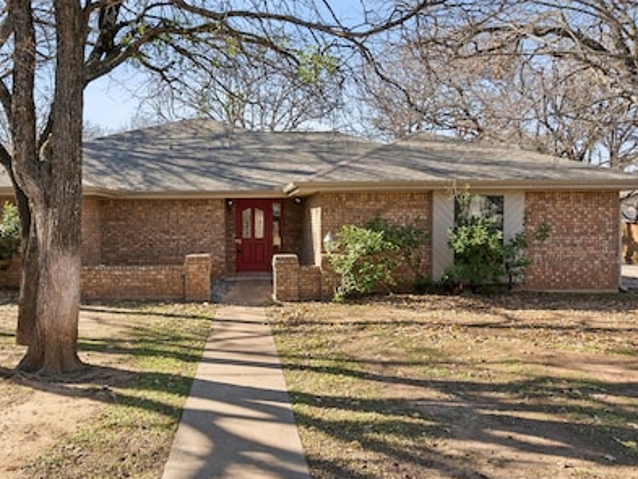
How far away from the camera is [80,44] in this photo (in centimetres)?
668

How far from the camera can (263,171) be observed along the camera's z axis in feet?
54.9

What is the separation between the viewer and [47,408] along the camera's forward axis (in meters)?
5.47

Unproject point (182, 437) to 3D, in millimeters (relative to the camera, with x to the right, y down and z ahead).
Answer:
(-1189, 1727, 4824)

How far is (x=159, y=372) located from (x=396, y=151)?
1056 centimetres

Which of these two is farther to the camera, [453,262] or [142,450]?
[453,262]

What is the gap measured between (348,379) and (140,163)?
12.4m

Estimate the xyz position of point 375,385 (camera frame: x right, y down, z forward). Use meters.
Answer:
(0.64, 1.68, 6.60)

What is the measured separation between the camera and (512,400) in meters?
6.24

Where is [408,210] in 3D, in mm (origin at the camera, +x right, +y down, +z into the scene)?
(2082, -684, 13908)

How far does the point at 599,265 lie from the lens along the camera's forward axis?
46.6 feet

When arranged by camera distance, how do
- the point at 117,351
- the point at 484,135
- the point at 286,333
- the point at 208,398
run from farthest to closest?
the point at 484,135
the point at 286,333
the point at 117,351
the point at 208,398

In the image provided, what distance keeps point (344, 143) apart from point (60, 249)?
14.2 meters

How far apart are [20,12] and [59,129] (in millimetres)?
1577

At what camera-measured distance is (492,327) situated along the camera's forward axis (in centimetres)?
1037

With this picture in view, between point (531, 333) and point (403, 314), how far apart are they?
235 centimetres

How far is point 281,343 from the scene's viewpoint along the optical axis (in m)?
8.73

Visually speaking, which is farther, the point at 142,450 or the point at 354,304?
the point at 354,304

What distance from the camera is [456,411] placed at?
5.79 m

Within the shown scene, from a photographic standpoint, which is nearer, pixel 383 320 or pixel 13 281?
pixel 383 320

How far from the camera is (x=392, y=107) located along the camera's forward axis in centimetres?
845

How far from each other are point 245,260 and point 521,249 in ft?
24.6

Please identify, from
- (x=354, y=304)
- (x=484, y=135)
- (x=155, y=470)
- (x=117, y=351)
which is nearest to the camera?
(x=155, y=470)
